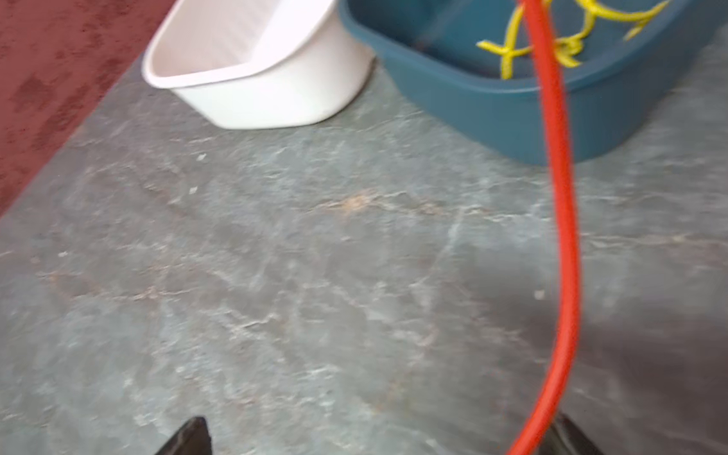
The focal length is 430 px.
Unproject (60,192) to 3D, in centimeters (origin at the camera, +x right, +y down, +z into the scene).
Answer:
(-29.1, -3.3, 41.9)

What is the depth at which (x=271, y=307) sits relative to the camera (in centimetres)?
23.8

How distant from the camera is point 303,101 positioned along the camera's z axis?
0.262 meters

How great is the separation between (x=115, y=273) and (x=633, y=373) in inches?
12.54

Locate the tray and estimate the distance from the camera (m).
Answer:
[493,115], 0.166 m

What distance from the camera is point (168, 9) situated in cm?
55.6

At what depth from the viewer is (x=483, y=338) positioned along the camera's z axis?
0.592 feet

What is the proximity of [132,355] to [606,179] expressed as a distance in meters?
0.276

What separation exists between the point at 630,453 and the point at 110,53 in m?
0.615

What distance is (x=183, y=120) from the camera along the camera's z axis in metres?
0.375

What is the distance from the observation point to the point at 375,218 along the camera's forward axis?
0.764 ft

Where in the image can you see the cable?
(563,223)

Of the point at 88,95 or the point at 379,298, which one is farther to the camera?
the point at 88,95

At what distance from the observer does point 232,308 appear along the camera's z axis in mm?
252

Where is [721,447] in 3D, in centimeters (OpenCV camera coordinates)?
(10.9, 6.2, 13.5)

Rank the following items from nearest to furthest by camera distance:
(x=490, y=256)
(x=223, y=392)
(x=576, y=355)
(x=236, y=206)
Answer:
(x=576, y=355) < (x=490, y=256) < (x=223, y=392) < (x=236, y=206)

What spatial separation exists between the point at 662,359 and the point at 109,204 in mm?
387

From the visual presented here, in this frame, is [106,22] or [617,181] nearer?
[617,181]

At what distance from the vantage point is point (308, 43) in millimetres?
229
